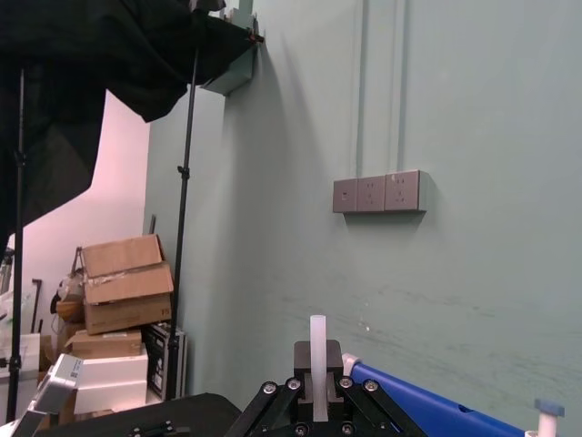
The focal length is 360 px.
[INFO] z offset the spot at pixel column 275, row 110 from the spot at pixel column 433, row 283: 0.5 metres
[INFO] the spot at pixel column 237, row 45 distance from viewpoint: 1.2 metres
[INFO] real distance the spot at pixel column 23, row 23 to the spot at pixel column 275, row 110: 0.7 metres
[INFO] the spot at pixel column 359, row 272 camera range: 0.9 metres
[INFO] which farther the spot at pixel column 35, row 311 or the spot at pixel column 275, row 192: The spot at pixel column 35, row 311
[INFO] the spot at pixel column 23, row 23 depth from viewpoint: 0.9 metres
